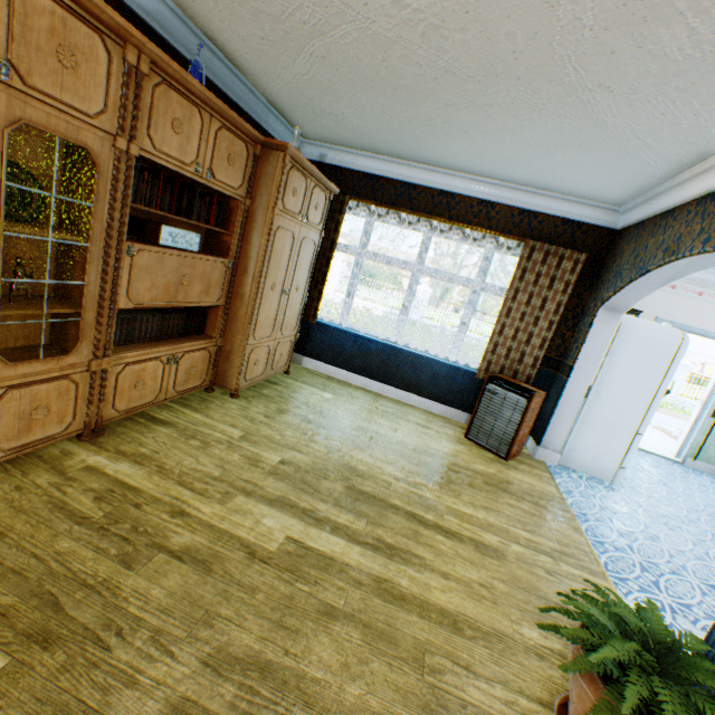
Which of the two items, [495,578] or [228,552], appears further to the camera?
[495,578]

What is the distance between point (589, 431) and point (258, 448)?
13.4 ft

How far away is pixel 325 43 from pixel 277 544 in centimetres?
353

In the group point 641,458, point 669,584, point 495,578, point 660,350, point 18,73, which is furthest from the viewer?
point 641,458

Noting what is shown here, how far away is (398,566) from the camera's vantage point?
2.24 meters

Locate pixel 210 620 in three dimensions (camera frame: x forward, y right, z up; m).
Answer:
(1.63, -0.67, -1.20)

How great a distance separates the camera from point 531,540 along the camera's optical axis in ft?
9.53

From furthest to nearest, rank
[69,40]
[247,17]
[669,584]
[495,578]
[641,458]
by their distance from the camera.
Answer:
[641,458] > [669,584] > [247,17] > [495,578] > [69,40]

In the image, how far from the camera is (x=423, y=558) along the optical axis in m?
2.38

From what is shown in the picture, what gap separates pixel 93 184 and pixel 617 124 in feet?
11.9

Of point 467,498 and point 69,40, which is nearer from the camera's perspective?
point 69,40

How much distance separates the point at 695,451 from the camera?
6.26 metres

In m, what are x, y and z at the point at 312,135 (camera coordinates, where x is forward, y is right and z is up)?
(4.81, -0.61, 2.98)

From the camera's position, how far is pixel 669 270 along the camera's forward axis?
3.22m

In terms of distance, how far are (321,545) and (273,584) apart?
41cm

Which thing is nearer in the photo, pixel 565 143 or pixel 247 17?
pixel 247 17

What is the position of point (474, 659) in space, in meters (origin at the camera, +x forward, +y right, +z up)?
(1.79, 0.59, -1.52)

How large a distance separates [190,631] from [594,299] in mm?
4961

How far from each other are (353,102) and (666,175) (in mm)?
2948

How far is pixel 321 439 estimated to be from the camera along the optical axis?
3557 millimetres

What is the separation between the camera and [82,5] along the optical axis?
174 centimetres

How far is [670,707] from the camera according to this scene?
1225 millimetres

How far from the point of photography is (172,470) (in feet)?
8.26
